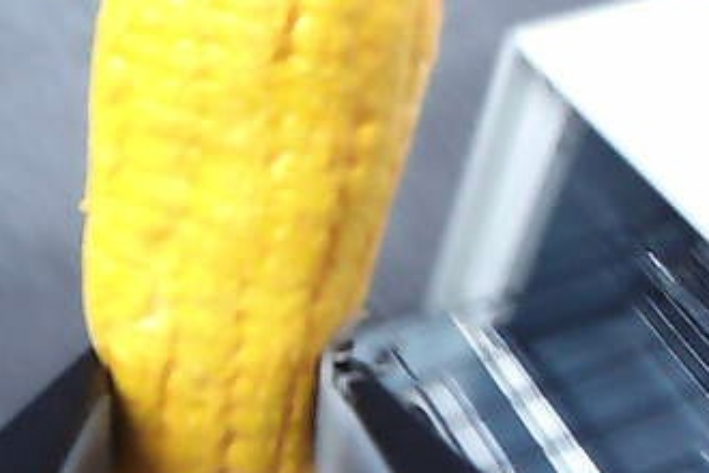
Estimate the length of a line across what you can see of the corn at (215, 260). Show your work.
Physical size ≈ 3.5 cm
Edges: (82, 243), (368, 280)
Size in the image = sqrt((368 - 82)^2 + (280 - 243)^2) = 288 px
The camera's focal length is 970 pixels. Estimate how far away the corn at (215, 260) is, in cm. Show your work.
Depth = focal length * physical size / size in the image = 970 * 3.5 / 288 = 11.8 cm
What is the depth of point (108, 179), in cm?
11.4
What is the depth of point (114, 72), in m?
0.109
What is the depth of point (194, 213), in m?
0.109
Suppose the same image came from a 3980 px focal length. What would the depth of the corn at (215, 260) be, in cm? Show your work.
Depth = focal length * physical size / size in the image = 3980 * 3.5 / 288 = 48.4 cm
